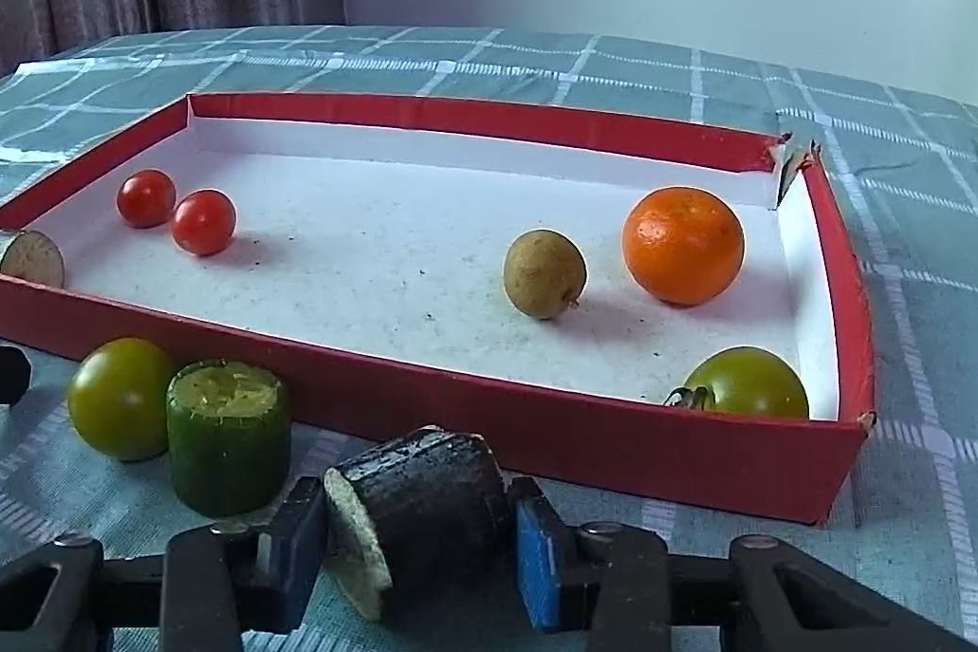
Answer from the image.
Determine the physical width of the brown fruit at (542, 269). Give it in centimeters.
2.8 centimeters
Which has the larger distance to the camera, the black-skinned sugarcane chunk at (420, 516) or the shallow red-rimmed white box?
The shallow red-rimmed white box
